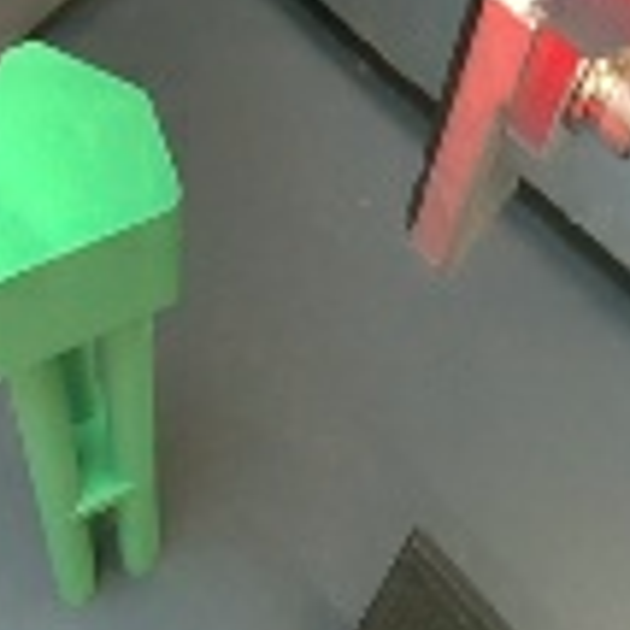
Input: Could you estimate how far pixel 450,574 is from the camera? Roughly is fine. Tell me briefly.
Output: Close to 26 centimetres.
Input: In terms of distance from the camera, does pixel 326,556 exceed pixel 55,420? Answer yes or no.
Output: yes
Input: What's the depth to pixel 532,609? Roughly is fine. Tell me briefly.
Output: Around 30 centimetres.
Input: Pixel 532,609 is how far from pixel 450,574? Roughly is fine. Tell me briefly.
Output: It comes to 5 centimetres.
